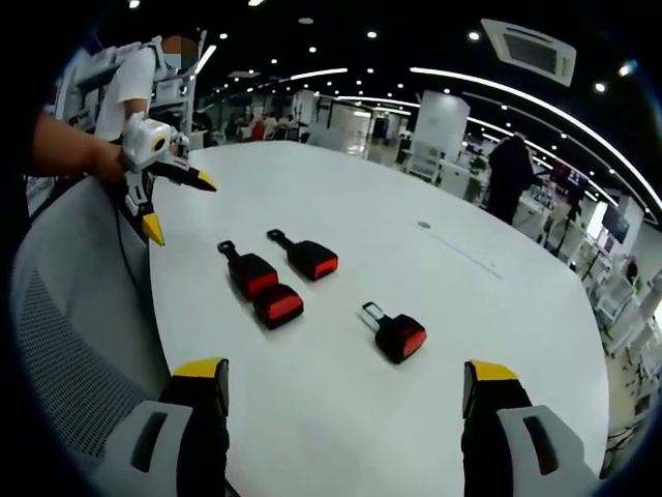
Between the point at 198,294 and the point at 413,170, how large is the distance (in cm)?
390.6

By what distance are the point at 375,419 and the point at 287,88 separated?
702.9 centimetres

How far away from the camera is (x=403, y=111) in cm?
474.6

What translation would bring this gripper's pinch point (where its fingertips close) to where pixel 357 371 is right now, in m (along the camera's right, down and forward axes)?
(0.017, 0.062, 0.089)

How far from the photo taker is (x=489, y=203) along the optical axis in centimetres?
230.6

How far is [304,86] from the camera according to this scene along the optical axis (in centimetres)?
496.0

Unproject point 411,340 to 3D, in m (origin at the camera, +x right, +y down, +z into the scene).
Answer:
(0.081, 0.092, 0.222)

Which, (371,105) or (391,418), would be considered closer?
(391,418)

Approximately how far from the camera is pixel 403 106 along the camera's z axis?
4.703 metres

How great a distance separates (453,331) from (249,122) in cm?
587.4

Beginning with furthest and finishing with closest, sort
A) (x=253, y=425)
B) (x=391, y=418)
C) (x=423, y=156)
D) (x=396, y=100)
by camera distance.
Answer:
(x=396, y=100), (x=423, y=156), (x=391, y=418), (x=253, y=425)

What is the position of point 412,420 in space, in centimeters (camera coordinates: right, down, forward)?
(7.6, 16.7, 16.8)

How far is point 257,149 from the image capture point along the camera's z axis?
1223 mm

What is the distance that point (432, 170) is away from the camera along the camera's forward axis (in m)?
3.230

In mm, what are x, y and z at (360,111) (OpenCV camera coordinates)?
(592, -3810, 4831)

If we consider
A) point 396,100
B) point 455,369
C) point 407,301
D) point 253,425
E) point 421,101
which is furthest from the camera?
point 396,100

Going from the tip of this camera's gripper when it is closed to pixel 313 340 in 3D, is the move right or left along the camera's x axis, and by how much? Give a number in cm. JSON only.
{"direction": "left", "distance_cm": 3.2}

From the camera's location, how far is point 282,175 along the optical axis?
754 mm

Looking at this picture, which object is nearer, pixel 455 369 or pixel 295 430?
pixel 295 430

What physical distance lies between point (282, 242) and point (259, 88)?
21.740ft

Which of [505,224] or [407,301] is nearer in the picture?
[407,301]

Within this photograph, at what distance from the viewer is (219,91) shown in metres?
3.970

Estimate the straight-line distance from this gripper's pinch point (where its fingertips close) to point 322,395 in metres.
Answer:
0.098

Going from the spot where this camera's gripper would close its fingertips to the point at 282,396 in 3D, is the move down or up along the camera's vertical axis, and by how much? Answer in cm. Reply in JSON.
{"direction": "down", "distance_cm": 7.4}

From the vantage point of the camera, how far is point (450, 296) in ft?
1.107

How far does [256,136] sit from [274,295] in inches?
210.64

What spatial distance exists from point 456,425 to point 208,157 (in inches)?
54.40
